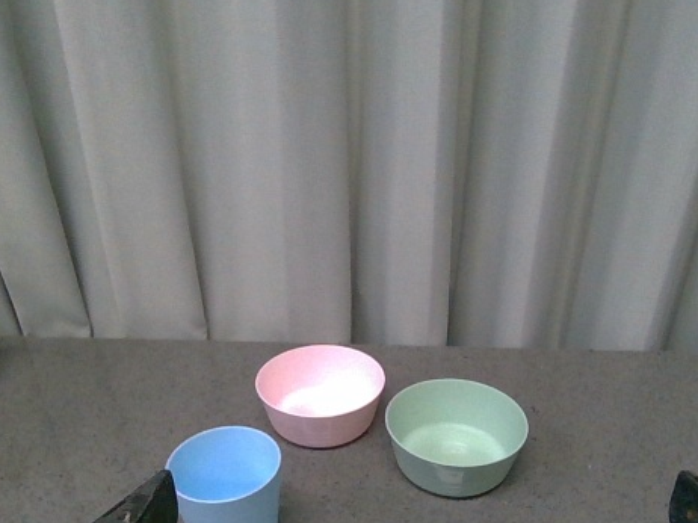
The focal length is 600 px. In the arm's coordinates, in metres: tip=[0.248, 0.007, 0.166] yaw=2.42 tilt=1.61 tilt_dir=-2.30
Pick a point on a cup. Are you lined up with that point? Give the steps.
Cup: at (225, 469)
Going straight down, the gripper lands: below the picture
Error right in the picture: about -0.116 m
Error up in the picture: about 0.276 m
Picture right, in the arm's axes = (cos(yaw), sin(yaw)) = (cos(2.42), sin(2.42)) = (-0.751, 0.661)
Picture up, in the arm's axes = (-sin(yaw), cos(yaw)) = (-0.661, -0.751)
Move = error right * picture right + error up * picture up = -0.116 * (-0.751, 0.661) + 0.276 * (-0.661, -0.751) = (-0.095, -0.284) m
Goal = tip + move = (0.248, 0.007) + (-0.095, -0.284) = (0.153, -0.277) m
Length of the move = sqrt((-0.095)^2 + (-0.284)^2) = 0.299 m
Lined up (within 0.02 m)? 0.299 >= 0.02, so no
